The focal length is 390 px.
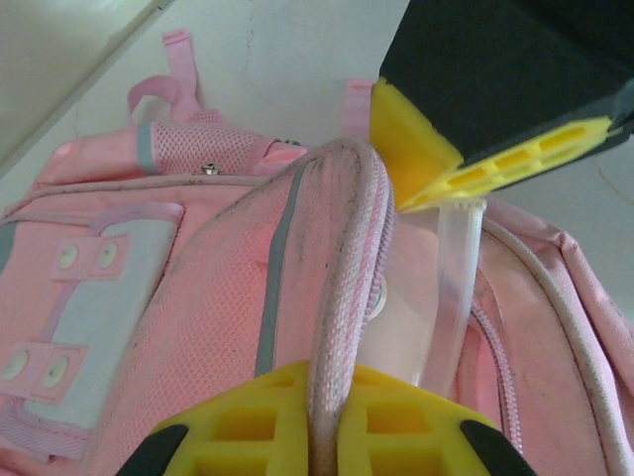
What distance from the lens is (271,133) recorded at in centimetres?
32.1

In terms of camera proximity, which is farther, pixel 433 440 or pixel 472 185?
pixel 472 185

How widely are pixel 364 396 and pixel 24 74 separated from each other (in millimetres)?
455

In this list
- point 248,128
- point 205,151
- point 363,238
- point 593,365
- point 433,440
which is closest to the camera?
point 433,440

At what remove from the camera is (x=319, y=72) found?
340 millimetres

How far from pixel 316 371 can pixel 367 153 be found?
54 mm

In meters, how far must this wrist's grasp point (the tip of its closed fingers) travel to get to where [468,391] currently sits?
0.070

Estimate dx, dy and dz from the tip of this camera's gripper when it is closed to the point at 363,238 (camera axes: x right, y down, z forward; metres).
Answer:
(0.008, -0.035, -0.009)

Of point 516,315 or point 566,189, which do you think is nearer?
point 516,315

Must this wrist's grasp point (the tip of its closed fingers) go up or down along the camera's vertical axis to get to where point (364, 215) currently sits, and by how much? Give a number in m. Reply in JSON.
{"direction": "up", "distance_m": 0.040}

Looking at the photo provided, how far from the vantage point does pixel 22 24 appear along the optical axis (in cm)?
35.2

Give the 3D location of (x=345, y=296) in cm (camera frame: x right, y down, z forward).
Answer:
(0.6, 1.2, 7.9)

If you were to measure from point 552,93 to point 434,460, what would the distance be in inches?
2.90

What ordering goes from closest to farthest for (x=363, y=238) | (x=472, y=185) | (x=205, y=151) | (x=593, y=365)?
1. (x=363, y=238)
2. (x=472, y=185)
3. (x=593, y=365)
4. (x=205, y=151)

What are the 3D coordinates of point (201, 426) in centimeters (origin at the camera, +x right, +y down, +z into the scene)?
(-1.9, 3.1, 6.4)

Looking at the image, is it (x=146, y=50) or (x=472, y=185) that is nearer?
(x=472, y=185)

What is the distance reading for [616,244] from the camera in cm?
24.4

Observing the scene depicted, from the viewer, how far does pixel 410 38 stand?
0.099 meters

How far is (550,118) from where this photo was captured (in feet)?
0.262

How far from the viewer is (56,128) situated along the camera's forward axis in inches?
14.73

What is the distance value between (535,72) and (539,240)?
0.103m

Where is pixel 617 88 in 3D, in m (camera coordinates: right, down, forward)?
(0.057, -0.028, 0.074)

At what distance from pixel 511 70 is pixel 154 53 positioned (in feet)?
1.303

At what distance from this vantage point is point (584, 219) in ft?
0.832

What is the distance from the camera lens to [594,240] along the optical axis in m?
0.248

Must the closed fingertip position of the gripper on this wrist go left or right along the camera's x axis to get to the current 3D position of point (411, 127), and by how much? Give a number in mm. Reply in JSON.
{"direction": "right", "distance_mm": 22}
